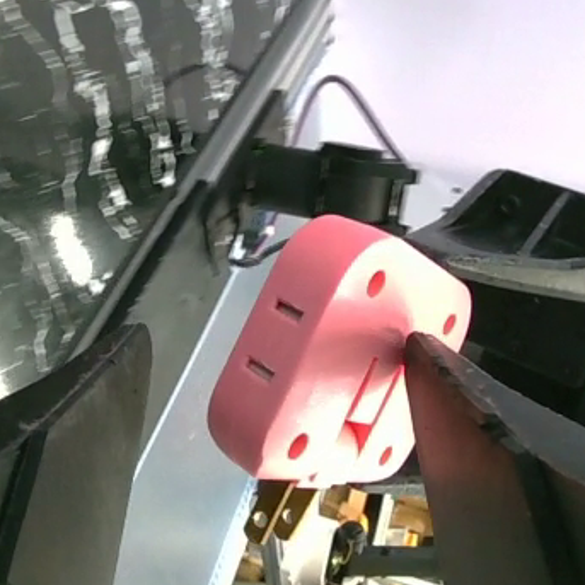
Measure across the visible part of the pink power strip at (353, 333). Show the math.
Physical size ≈ 5.7 cm
Opposite edges: (283, 480), (399, 238)
Size in pixels = √((399 - 283)² + (480 - 238)²) = 268 px
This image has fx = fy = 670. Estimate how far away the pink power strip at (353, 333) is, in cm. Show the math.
Depth = focal length · physical size / size in pixels = 670 · 5.7 / 268 = 14.2 cm
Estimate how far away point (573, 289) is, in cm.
17.0
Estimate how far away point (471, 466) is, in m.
0.094
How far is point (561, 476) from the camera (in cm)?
6.6
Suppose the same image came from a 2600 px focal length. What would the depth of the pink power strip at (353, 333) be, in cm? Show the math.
Depth = focal length · physical size / size in pixels = 2600 · 5.7 / 268 = 55.3 cm
